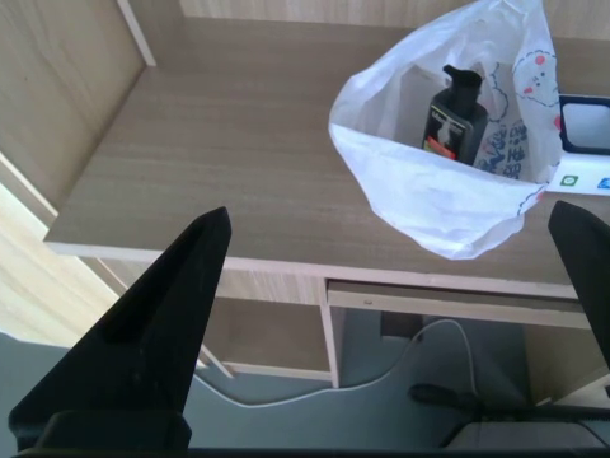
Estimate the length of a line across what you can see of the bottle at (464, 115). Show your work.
True span ≈ 6.4 cm
Endpoints: (430, 104), (485, 123)
Span in pixels = √((485 - 430)² + (123 - 104)²) = 58 px
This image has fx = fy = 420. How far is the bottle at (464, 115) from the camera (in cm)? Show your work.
Distance = focal length × true span / span in pixels = 420 × 6.4 / 58 = 46.3 cm
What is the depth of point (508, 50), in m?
0.56
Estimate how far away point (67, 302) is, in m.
0.77
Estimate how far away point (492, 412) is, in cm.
105.0
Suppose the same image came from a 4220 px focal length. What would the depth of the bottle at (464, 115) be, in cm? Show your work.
Distance = focal length × true span / span in pixels = 4220 × 6.4 / 58 = 465.7 cm
